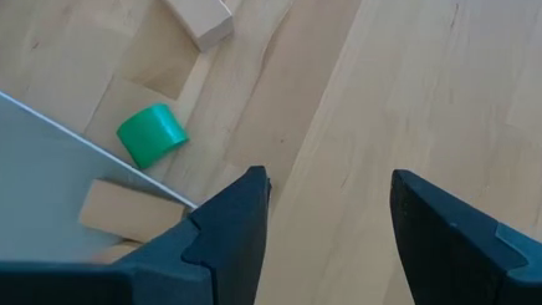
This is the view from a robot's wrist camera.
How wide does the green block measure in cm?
3.7 centimeters.
